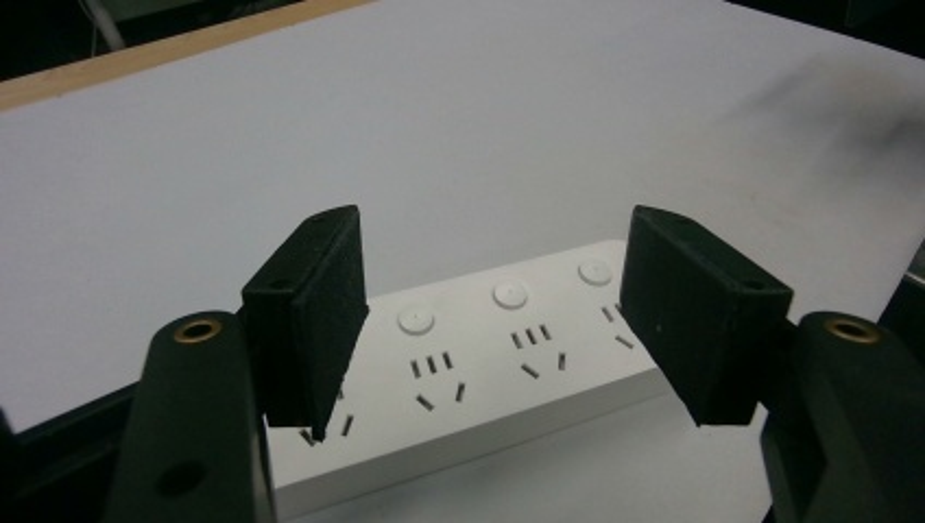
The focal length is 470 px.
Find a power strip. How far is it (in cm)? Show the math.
Position in the image: (498, 354)
Edge pixels: (422, 288), (477, 456)
Span in pixels = √((477 - 422)² + (456 - 288)²) = 177 px
Real span ≈ 7.1 cm
Distance = focal length × real span / span in pixels = 470 × 7.1 / 177 = 18.9 cm
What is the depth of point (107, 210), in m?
0.281
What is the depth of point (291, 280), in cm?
7.7
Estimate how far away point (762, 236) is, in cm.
27.7
